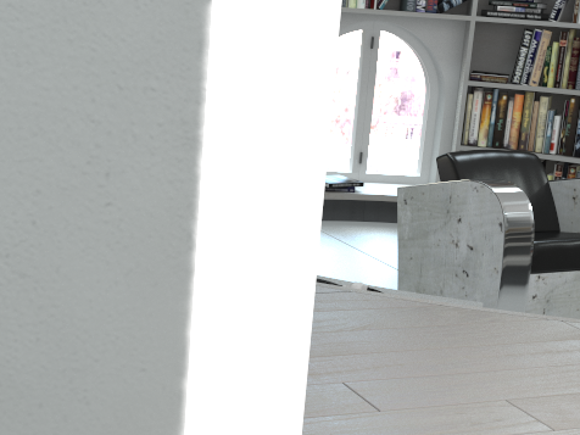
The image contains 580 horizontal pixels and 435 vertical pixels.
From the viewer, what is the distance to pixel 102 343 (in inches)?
48.1

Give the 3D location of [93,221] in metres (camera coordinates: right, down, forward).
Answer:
(-0.22, 0.00, 1.19)

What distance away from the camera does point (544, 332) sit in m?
2.28

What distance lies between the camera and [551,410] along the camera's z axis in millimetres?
1836

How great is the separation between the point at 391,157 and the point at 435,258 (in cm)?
2983

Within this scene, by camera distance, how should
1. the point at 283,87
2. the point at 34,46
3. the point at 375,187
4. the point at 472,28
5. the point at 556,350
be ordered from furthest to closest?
the point at 375,187
the point at 472,28
the point at 556,350
the point at 283,87
the point at 34,46

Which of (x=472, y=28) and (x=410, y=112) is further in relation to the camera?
(x=410, y=112)

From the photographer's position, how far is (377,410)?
1.76m

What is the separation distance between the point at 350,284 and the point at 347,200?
3.67 m

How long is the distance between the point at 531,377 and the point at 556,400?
0.11 metres

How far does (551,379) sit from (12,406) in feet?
3.67

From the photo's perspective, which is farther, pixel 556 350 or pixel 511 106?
pixel 511 106

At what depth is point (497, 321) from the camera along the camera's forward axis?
7.65 feet

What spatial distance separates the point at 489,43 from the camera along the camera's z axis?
6.84m

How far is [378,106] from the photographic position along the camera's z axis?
3387 cm

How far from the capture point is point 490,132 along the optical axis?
6.66m

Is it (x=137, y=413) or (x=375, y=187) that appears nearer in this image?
(x=137, y=413)

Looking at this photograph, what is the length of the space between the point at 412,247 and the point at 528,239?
1.99ft

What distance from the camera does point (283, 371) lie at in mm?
1333

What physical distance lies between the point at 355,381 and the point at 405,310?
1.63 feet

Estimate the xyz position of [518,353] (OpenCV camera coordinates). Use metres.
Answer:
(0.44, 0.26, 2.12)

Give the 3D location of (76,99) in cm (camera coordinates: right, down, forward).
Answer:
(-23, -13, 115)

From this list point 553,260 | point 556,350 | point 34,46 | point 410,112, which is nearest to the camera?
point 34,46
